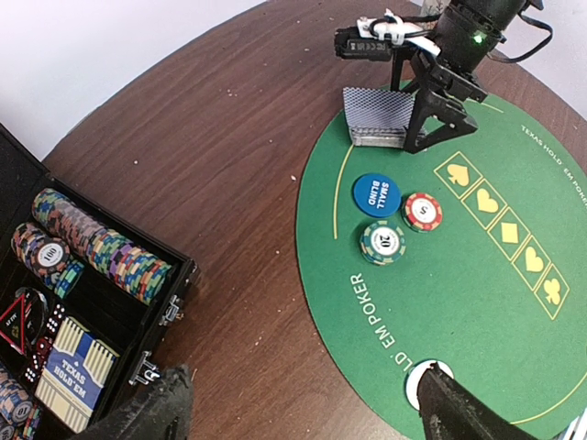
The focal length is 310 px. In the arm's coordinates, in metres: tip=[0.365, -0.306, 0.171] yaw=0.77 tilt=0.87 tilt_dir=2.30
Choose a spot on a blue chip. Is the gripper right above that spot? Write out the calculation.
Blue chip: pixel (378, 196)
Where the gripper would land: (297, 373)
Error right in the image ≈ 0.077 m
Error up in the image ≈ 0.163 m
Image right, in the arm's axes = (cos(yaw), sin(yaw)) = (cos(0.77), sin(0.77)) = (0.718, 0.696)
Image up, in the arm's axes = (-sin(yaw), cos(yaw)) = (-0.696, 0.718)
Move = error right × image right + error up × image up = 0.077 × (0.718, 0.696) + 0.163 × (-0.696, 0.718) = (-0.058, 0.171) m
New position = tip + move = (0.365, -0.306) + (-0.058, 0.171) = (0.307, -0.135) m
Distance to move = √((-0.058)² + 0.171²) = 0.181 m
Lined up (within 0.02 m)? 0.181 ≥ 0.02, so no
